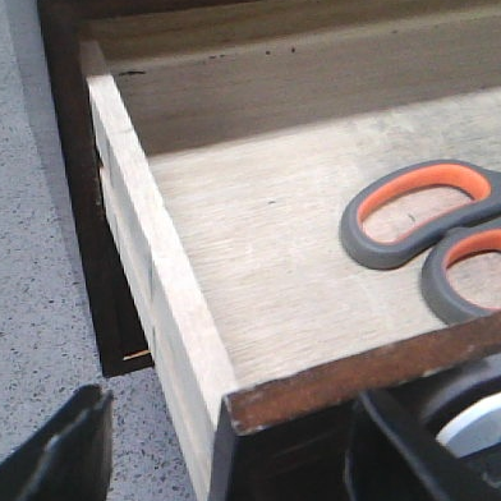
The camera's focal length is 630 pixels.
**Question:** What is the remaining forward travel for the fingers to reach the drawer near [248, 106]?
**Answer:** 8.5 in.

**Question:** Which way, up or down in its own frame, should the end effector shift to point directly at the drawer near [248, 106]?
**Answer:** Up.

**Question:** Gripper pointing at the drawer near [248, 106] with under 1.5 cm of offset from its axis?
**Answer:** No.

